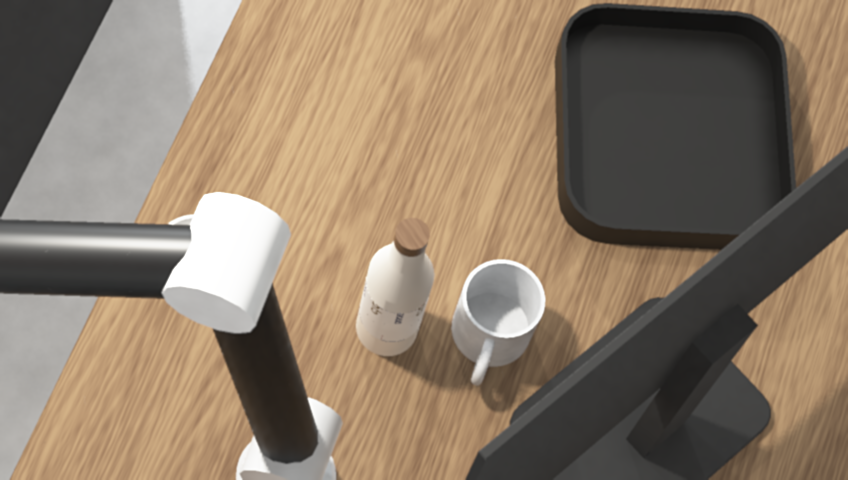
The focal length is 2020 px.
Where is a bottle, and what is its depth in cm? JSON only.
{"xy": [396, 291], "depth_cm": 180.9}
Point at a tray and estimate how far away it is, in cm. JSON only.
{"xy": [670, 124], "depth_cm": 207.8}
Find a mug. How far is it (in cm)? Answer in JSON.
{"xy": [497, 314], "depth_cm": 197.3}
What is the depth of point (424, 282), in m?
1.813
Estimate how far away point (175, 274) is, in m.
1.416
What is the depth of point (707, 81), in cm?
210.3
